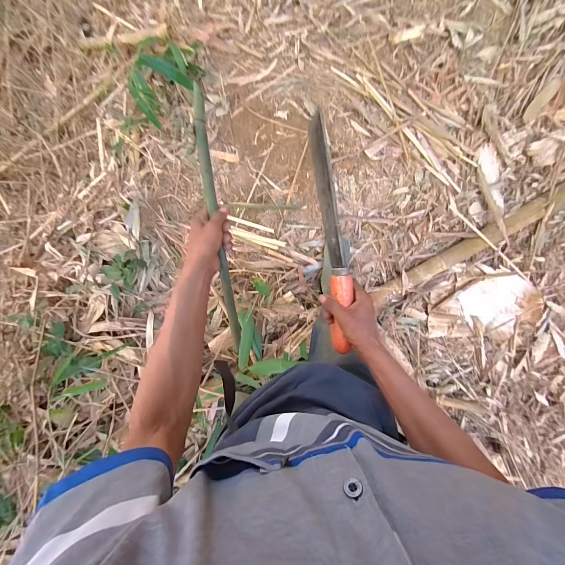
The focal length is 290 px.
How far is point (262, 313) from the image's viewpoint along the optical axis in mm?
1088

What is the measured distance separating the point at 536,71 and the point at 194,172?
1.49m

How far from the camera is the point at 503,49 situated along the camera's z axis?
1229mm

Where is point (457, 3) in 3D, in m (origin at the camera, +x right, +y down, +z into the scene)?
(0.767, -1.223, 1.256)

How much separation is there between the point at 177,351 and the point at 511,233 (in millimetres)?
1474

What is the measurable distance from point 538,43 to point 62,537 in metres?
1.99

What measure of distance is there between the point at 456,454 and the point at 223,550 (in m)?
0.31

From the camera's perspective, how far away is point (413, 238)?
1.19 m

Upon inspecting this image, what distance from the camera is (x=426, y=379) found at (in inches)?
48.71

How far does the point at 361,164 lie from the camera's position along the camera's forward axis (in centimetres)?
116.2

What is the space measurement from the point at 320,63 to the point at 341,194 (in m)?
0.58

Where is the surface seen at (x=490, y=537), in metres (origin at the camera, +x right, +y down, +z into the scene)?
(0.120, 0.146, 0.165)

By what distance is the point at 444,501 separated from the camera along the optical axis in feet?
0.63

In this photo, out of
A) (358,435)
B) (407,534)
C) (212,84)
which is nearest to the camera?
(407,534)

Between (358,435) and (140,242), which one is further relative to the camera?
(140,242)

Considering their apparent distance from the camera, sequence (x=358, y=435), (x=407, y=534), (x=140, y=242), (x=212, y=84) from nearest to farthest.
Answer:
(x=407, y=534)
(x=358, y=435)
(x=140, y=242)
(x=212, y=84)

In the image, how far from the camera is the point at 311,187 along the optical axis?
1.16 metres

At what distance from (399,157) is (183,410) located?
48.23 inches

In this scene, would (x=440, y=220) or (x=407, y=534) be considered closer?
(x=407, y=534)

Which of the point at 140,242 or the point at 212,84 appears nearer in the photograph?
the point at 140,242

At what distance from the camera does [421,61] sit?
3.990 ft

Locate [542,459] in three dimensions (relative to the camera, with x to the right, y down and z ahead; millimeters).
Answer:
(1169, 799, 1289)

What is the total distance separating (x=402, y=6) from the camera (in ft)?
4.13
